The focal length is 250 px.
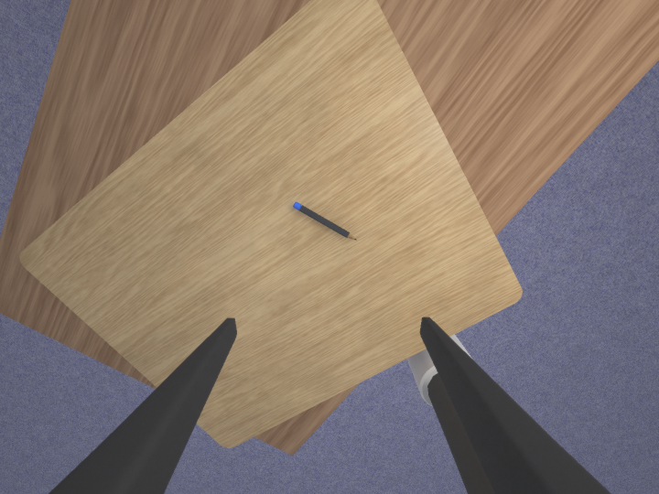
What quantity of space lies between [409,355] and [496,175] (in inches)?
10.23

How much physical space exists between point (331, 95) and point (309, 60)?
38mm

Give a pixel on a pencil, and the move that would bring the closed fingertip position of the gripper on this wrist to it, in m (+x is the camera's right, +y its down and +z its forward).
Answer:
(322, 220), offset (-0.008, -0.070, 0.171)

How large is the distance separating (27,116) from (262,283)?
1626 millimetres

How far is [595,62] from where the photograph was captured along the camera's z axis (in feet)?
0.844

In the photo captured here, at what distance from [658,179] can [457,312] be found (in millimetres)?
1645

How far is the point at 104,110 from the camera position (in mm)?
277

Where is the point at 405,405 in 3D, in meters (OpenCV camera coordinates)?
(0.479, 1.008, 1.618)

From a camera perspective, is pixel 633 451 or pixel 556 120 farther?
pixel 633 451

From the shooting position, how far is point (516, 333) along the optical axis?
4.741ft

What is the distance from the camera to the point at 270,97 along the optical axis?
268 mm

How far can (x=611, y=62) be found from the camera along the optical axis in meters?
0.257

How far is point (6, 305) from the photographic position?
353 millimetres

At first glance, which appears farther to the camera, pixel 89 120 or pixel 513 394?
pixel 513 394

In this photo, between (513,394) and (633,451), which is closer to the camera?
(513,394)

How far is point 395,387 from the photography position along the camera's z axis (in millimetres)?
1575

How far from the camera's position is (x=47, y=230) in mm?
316

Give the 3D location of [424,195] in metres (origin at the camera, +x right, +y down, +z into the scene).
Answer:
(0.110, -0.060, 0.296)
